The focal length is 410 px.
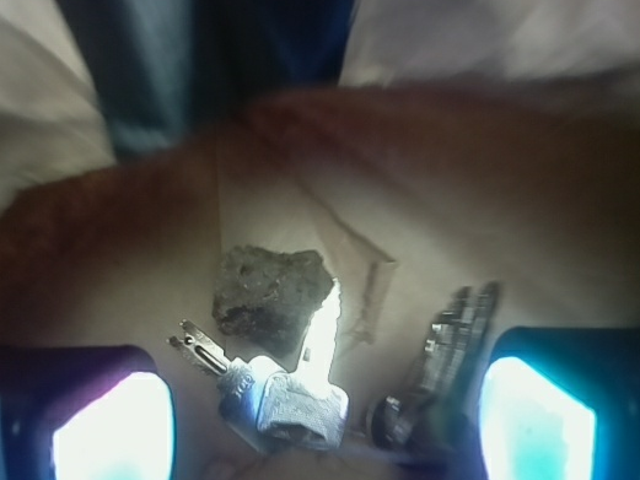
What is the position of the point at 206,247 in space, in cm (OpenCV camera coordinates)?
(-3.7, 0.3, 13.3)

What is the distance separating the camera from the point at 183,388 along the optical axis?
12.4cm

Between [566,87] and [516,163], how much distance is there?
0.055 meters

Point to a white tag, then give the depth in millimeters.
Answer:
(288, 400), 124 millimeters

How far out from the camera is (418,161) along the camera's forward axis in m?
0.131

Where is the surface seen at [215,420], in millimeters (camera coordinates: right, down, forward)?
(-32, 55, 123)

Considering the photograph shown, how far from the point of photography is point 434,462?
0.406 feet

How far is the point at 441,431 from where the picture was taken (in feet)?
0.410

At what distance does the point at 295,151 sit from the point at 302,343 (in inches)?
2.51

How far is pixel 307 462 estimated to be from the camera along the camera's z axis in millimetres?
122

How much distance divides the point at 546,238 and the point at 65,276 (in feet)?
0.509

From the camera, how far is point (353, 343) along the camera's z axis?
0.130 meters

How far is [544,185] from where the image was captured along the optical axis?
11.4cm

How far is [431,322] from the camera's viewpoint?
0.434ft

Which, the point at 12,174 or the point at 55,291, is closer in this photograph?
the point at 12,174

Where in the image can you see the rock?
(269, 292)

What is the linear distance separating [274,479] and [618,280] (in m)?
0.122

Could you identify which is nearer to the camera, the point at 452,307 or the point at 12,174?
the point at 12,174

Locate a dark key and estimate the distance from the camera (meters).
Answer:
[447, 351], 0.130 meters
